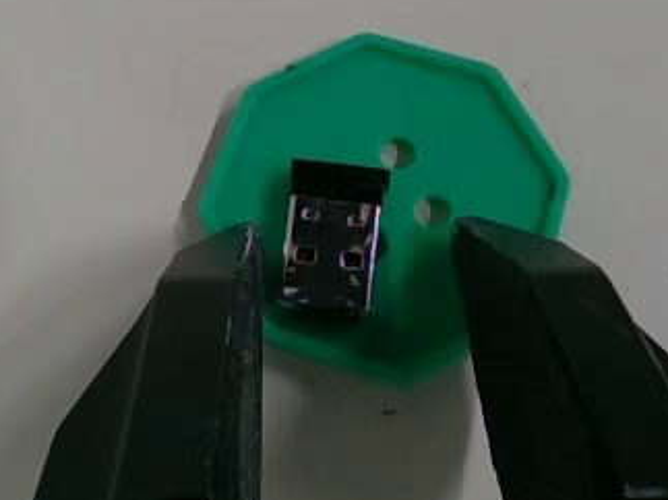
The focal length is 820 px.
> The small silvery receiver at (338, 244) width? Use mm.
11 mm
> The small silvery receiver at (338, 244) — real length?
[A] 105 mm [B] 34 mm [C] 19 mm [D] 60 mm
C
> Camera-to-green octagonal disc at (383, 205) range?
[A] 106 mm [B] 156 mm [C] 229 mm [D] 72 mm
A
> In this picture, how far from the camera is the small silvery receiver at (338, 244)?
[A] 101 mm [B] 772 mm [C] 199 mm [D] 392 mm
A
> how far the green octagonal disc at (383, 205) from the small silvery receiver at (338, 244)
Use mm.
9 mm
